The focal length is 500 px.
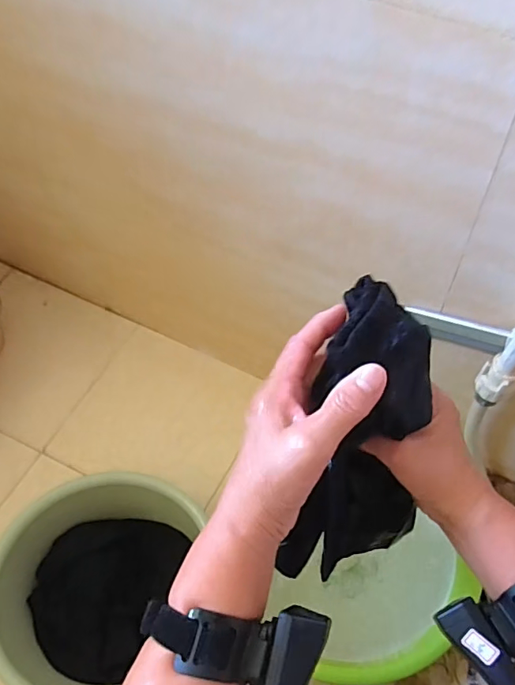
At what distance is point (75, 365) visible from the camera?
0.953 m

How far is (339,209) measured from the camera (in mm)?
567

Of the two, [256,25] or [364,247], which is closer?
[256,25]

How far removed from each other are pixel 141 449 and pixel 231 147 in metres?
0.495

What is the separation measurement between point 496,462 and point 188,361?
55.1 cm

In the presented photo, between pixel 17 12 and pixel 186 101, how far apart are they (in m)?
0.195

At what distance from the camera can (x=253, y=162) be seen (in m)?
0.584

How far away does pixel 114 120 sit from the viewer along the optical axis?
0.664m

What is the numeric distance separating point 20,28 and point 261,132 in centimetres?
28.9

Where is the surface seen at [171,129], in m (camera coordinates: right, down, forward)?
(-0.085, -0.209, 0.621)

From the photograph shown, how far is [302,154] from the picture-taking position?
1.783ft

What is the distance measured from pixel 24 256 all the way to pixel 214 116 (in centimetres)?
64.7

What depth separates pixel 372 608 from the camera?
615 mm

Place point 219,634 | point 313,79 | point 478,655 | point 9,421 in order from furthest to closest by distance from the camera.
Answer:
point 9,421
point 313,79
point 478,655
point 219,634

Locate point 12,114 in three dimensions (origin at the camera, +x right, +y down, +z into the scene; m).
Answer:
(-0.311, -0.273, 0.786)

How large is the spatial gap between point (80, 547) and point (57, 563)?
38 millimetres

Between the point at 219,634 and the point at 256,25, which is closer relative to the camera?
the point at 219,634

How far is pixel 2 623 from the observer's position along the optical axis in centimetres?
60.2

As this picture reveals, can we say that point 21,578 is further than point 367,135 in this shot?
Yes

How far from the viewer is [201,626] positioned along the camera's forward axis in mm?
253

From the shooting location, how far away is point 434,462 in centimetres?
33.5

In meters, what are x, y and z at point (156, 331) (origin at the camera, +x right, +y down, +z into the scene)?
(-0.179, -0.003, 0.976)

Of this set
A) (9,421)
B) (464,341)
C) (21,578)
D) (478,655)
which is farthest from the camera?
(9,421)
